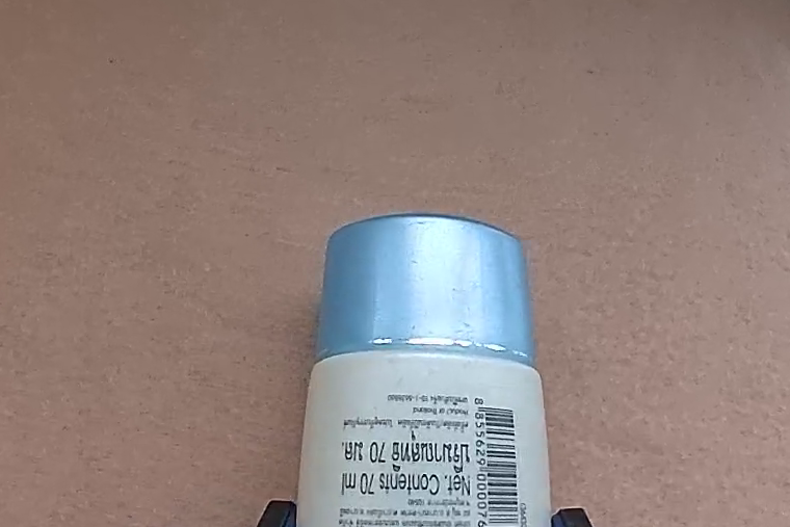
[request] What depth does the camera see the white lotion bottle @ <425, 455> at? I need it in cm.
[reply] 10.3 centimeters.
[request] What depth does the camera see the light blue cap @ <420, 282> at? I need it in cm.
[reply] 11.4 centimeters.
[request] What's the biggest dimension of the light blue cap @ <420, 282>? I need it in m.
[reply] 0.039 meters.
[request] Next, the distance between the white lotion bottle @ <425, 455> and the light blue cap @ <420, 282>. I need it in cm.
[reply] 3.2 centimeters.
